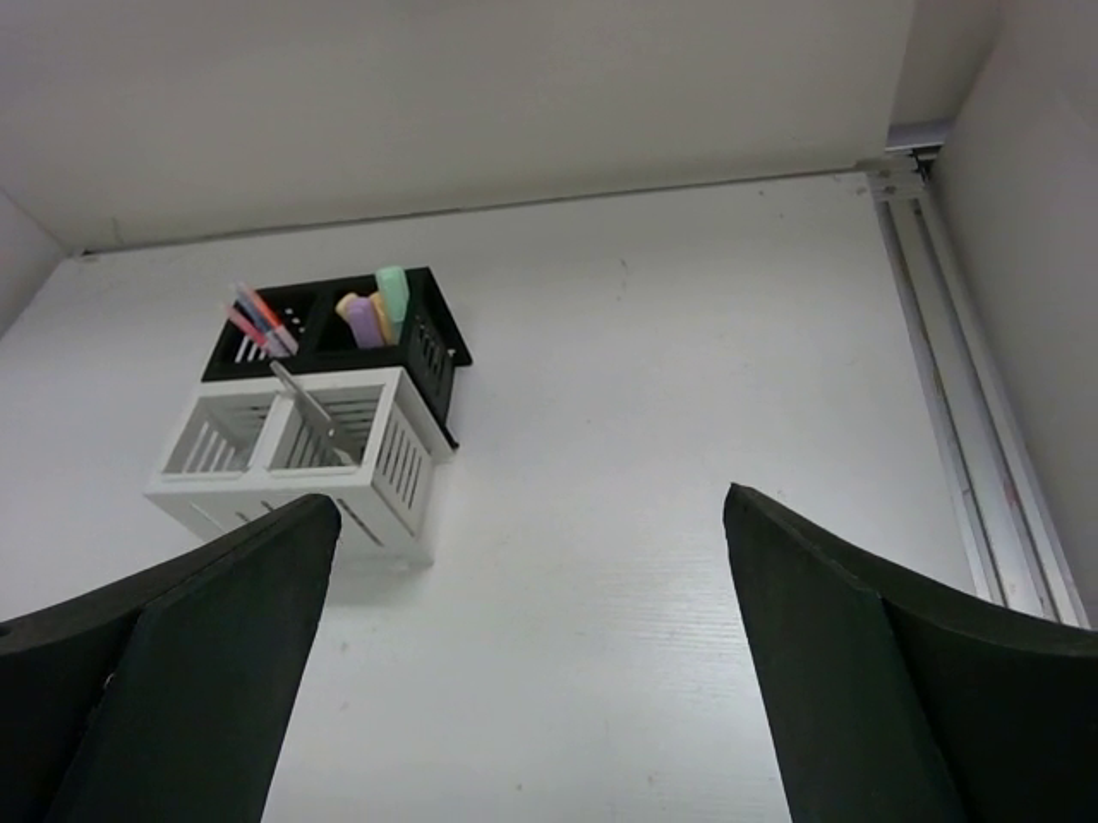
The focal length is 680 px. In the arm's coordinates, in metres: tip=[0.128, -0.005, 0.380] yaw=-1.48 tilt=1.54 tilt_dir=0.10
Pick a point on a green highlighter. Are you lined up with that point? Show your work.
Green highlighter: pixel (390, 278)
Spot straight below the gripper: (669, 792)
Error right in the image ≈ -0.176 m
Error up in the image ≈ 0.355 m
Image right, in the arm's axes = (cos(yaw), sin(yaw)) = (cos(-1.48), sin(-1.48)) = (0.091, -0.996)
Image up, in the arm's axes = (-sin(yaw), cos(yaw)) = (0.996, 0.091)
Move = error right × image right + error up × image up = -0.176 × (0.091, -0.996) + 0.355 × (0.996, 0.091) = (0.338, 0.208) m
Target = tip + move = (0.128, -0.005) + (0.338, 0.208) = (0.466, 0.203) m
Length of the move = √(0.338² + 0.208²) = 0.397 m
Lined up (within 0.02 m)? 0.397 ≥ 0.02, so no
